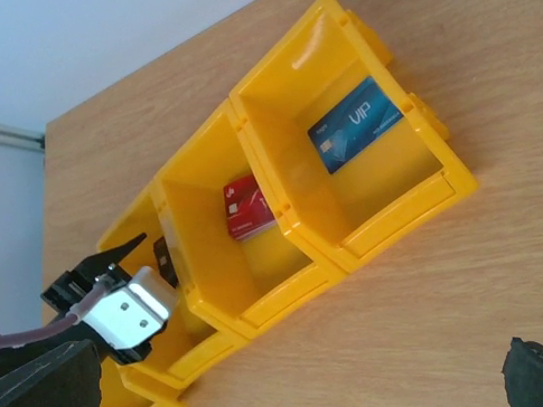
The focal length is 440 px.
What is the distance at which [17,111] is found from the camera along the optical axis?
29.44 inches

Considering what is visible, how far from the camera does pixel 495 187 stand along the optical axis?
30.9 centimetres

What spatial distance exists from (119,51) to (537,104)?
1.638 ft

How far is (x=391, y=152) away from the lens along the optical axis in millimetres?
363

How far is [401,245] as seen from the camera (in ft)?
1.149

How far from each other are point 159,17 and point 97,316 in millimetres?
348

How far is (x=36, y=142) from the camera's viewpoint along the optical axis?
83.9cm

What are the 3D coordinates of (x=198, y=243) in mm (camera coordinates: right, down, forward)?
(-67, 37, 416)

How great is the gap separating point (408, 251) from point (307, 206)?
8.9cm

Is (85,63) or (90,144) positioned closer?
(85,63)

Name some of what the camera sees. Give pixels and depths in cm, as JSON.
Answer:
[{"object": "red card", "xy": [247, 208], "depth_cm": 44.3}, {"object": "blue card", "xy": [355, 124], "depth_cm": 38.8}]

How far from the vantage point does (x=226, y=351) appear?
40.9 centimetres

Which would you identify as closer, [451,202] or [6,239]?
[451,202]

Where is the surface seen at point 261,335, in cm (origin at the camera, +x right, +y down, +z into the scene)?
(-0.9, 13.1, 43.4)

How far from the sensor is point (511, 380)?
0.088 m

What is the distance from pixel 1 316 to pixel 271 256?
575 millimetres

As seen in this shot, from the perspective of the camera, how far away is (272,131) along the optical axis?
0.377 metres

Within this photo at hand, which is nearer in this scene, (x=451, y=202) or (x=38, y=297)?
(x=451, y=202)
